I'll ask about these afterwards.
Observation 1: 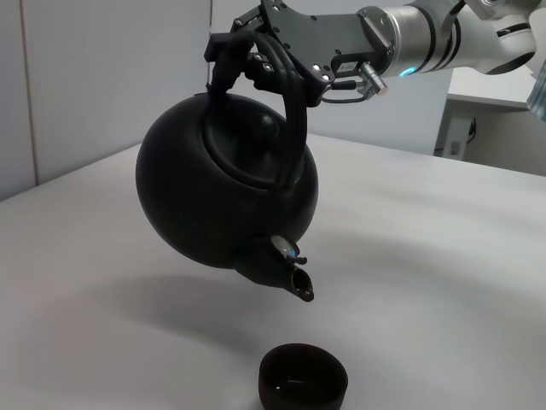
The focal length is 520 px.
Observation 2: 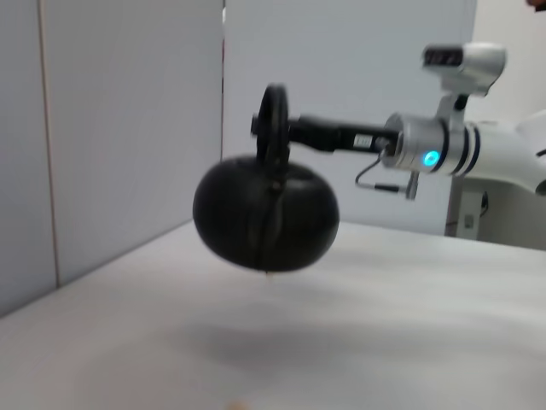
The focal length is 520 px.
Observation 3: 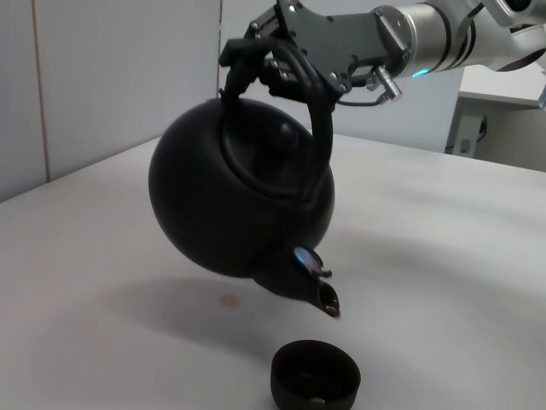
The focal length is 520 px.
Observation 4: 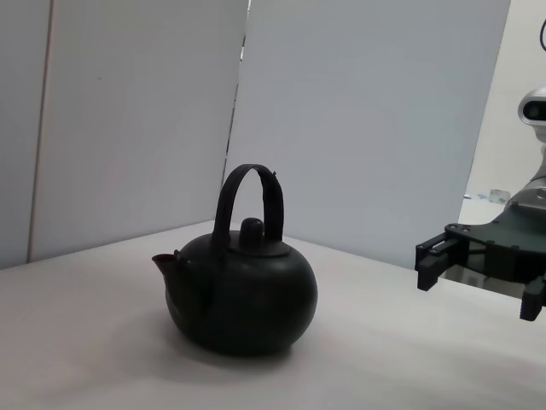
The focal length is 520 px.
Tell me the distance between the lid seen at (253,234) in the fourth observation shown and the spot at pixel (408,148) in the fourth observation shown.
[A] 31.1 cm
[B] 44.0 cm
B
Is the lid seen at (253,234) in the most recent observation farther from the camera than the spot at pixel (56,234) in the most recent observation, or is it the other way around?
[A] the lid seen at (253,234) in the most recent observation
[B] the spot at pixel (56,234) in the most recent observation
B
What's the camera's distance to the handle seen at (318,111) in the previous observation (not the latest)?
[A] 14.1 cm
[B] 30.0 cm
B
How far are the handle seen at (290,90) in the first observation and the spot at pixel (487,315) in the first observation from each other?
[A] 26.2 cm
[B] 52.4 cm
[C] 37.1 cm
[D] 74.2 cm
A
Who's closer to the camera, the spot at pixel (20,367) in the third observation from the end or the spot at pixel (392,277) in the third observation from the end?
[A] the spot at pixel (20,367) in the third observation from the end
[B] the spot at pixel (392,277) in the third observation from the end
A
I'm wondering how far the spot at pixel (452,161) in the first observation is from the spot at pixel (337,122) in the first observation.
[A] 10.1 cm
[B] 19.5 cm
B
